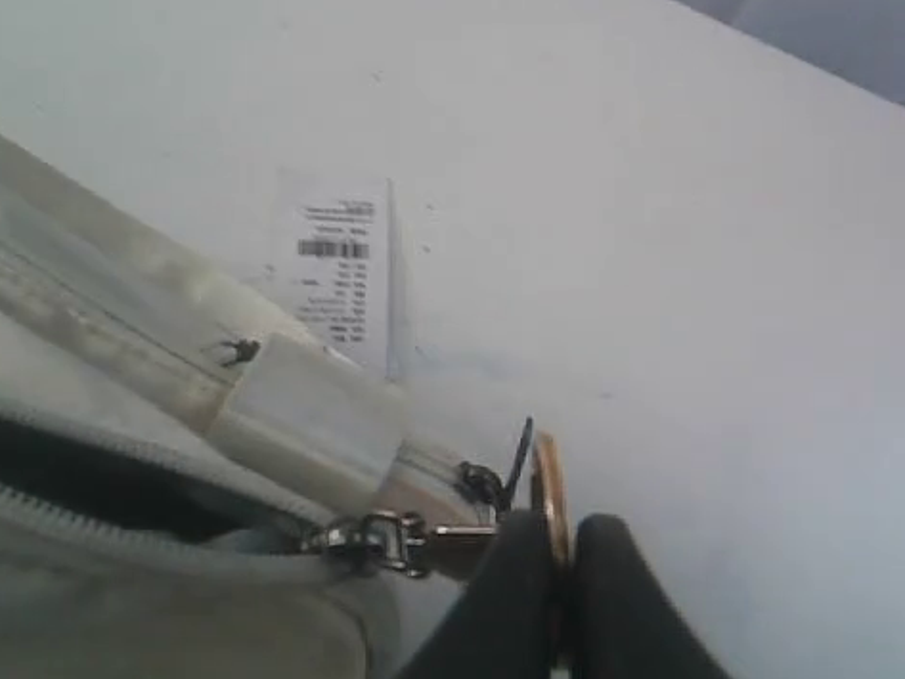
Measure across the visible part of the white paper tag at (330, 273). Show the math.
Real size ≈ 5.1 cm
Edges: (269, 271), (389, 276)
Size in the image = √((389 − 269)² + (276 − 271)²) = 120 px
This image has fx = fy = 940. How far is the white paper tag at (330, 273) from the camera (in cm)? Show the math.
Distance from the camera = focal length × real size ÷ size in the image = 940 × 5.1 ÷ 120 = 40.0 cm
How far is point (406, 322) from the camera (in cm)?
41.9
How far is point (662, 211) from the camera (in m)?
0.482
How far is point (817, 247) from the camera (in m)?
0.500
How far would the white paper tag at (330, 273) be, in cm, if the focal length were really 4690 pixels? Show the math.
Distance from the camera = focal length × real size ÷ size in the image = 4690 × 5.1 ÷ 120 = 199.3 cm
